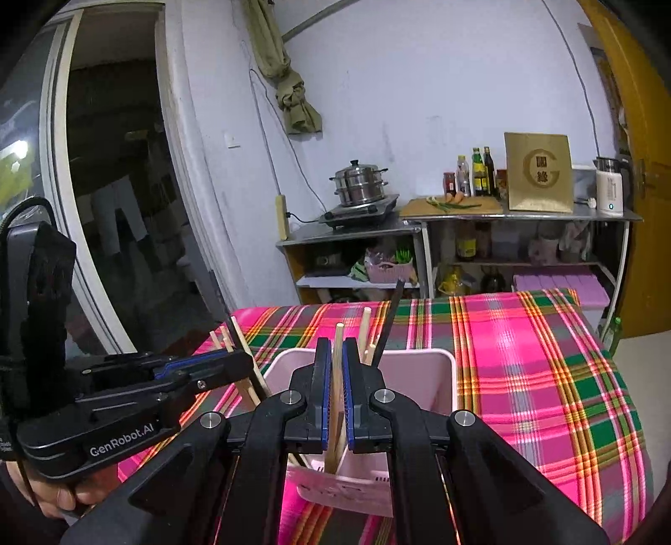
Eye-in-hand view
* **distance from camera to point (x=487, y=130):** 99.6 centimeters
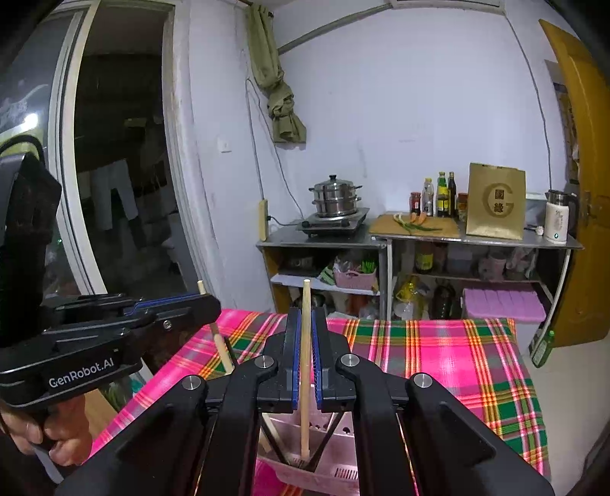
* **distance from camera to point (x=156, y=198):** 251.1 centimeters
